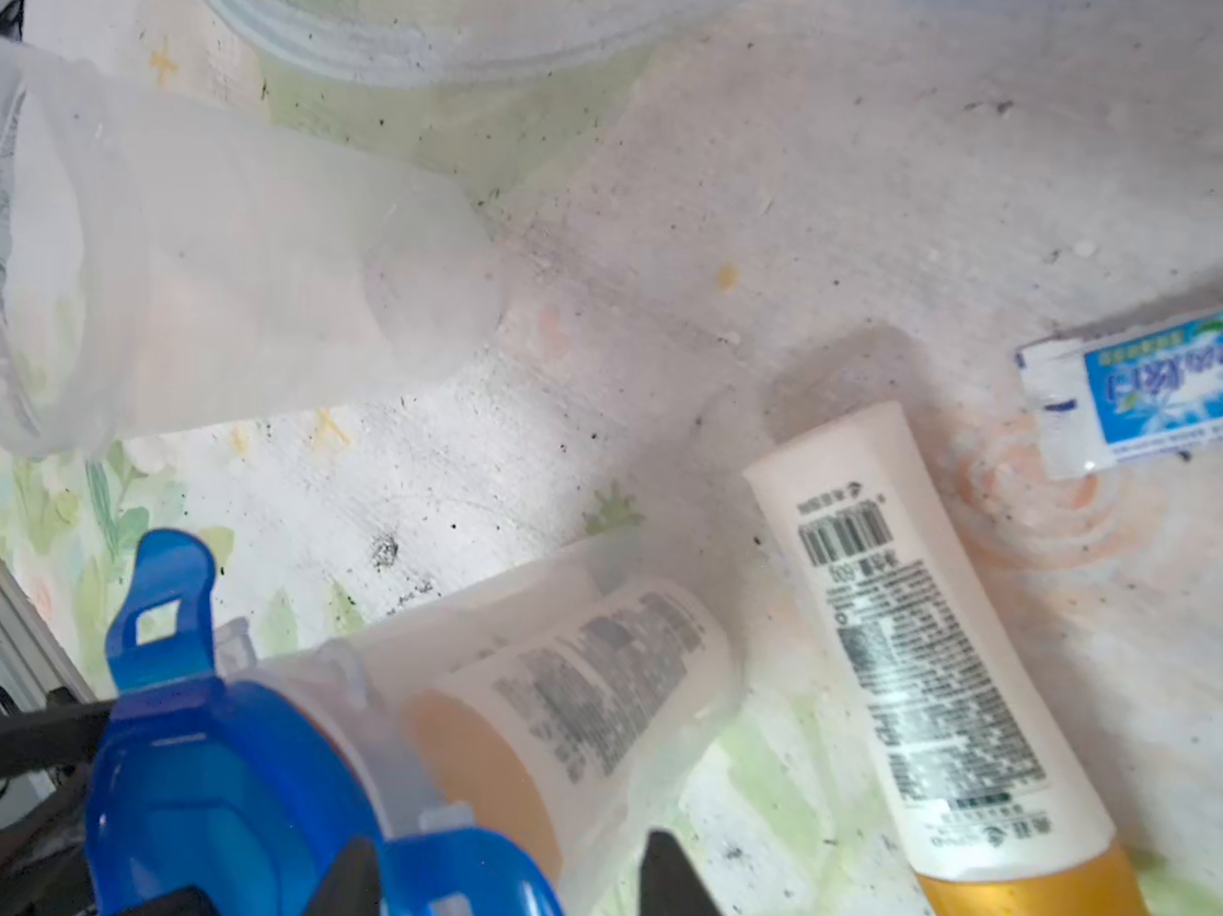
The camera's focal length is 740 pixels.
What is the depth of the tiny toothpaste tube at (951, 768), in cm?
16.0
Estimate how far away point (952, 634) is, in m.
0.163
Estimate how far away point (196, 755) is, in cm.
11.9
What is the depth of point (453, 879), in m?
0.103
